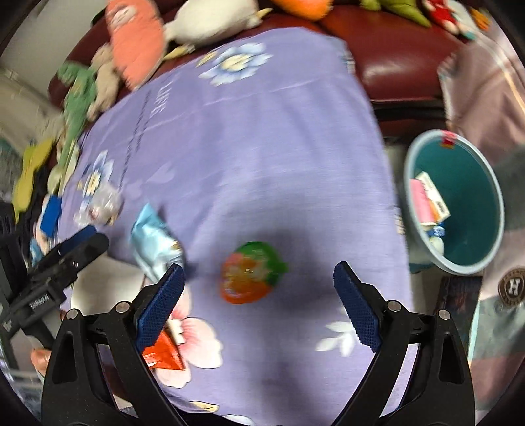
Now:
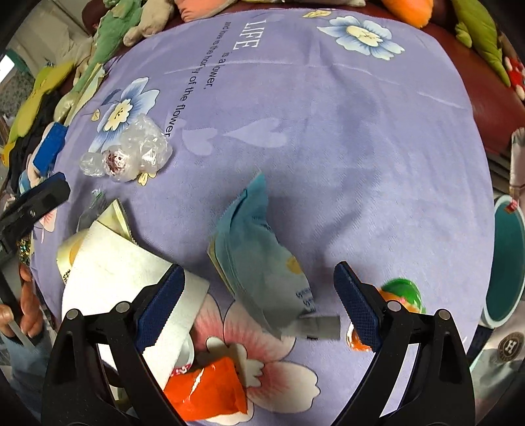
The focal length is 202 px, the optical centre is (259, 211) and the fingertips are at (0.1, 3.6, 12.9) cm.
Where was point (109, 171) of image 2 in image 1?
[91, 221]
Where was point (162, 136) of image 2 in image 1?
[115, 191]
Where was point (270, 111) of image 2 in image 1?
[167, 157]
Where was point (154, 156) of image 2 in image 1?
[111, 205]
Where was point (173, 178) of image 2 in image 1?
[125, 216]
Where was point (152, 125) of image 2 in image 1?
[110, 186]
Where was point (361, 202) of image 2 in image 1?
[213, 197]
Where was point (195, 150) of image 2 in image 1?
[133, 196]
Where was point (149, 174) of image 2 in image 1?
[114, 216]
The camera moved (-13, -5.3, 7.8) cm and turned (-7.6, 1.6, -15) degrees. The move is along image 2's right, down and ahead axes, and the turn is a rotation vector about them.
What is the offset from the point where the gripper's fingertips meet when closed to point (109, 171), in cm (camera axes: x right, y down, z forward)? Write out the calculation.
In image 1: (91, 221)
Lens distortion: too large to triangulate
Depth by eye ≈ 17.4 cm
Right of the camera ≈ -16.5 cm
Down from the camera ≈ -4.4 cm
From the fingertips = (right, down, depth) − fingertips = (-16.5, -4.4, 17.4) − (0.1, 3.6, 12.9) = (-16.6, -8.0, 4.5) cm
If I closed now, would that point be between the fingertips? no
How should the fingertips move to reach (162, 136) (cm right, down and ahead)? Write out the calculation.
In image 1: (115, 191)
Lens distortion: too large to triangulate
Depth by eye ≈ 19.5 cm
Right of the camera ≈ -10.7 cm
Down from the camera ≈ -8.3 cm
From the fingertips = (right, down, depth) − fingertips = (-10.7, -8.3, 19.5) − (0.1, 3.6, 12.9) = (-10.8, -11.9, 6.6) cm
If I closed now, would that point be between the fingertips? no
